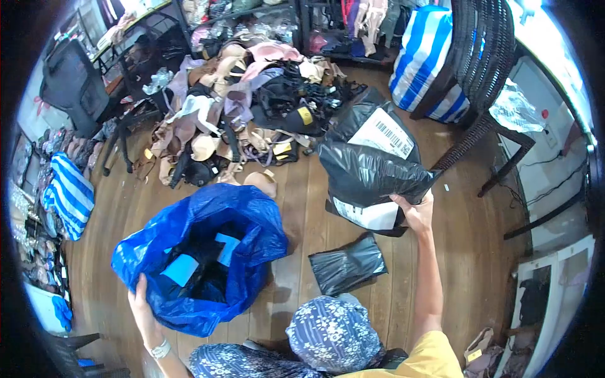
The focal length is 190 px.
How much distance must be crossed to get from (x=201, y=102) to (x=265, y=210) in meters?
0.546

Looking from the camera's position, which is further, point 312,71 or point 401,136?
point 312,71

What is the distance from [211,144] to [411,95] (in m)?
0.967

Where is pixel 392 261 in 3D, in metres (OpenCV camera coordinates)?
(0.310, 0.257, 0.606)

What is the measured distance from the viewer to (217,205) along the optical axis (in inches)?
18.44

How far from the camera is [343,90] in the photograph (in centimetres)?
90.5

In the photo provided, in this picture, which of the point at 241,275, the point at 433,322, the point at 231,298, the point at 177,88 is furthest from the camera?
the point at 177,88

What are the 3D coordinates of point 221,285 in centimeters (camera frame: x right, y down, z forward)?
(-25.7, 29.2, 49.8)

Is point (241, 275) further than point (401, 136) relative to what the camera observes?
Yes

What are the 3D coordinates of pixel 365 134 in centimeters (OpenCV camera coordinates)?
(10.6, -9.7, 31.9)

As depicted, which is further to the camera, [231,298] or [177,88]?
[177,88]

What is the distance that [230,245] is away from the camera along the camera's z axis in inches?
23.07

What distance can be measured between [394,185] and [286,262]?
46.5 cm

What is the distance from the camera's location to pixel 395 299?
0.542 metres

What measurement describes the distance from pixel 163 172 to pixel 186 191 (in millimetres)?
197

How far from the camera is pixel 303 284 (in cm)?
59.2

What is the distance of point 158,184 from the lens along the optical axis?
30.32 inches

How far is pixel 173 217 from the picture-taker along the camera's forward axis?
1.212 feet

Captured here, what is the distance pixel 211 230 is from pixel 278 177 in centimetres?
33.4

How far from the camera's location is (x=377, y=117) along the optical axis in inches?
11.56

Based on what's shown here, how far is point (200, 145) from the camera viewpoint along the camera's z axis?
0.731 metres

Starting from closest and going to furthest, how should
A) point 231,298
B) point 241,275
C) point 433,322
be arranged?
point 433,322 → point 231,298 → point 241,275

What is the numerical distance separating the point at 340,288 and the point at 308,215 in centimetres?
27.7
